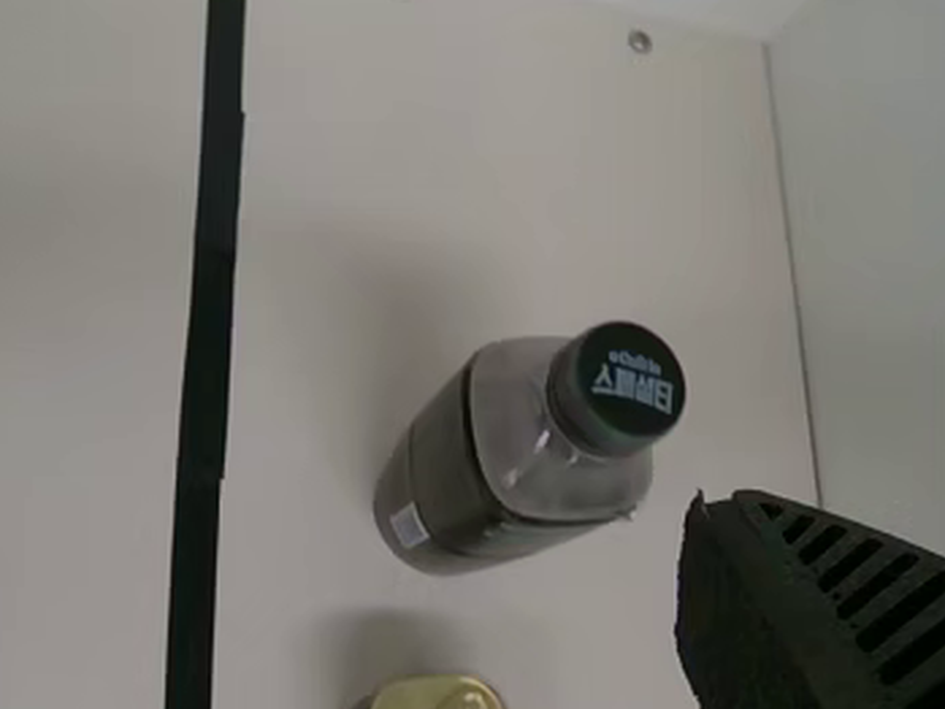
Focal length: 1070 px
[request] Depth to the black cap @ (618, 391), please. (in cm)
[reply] Roughly 31.8 cm.
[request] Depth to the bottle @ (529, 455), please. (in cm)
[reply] Roughly 34.0 cm.
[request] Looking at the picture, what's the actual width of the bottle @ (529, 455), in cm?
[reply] My estimate is 7.0 cm.
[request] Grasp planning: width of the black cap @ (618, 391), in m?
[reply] 0.042 m wide.
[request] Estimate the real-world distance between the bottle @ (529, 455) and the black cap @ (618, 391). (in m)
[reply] Around 0.038 m.
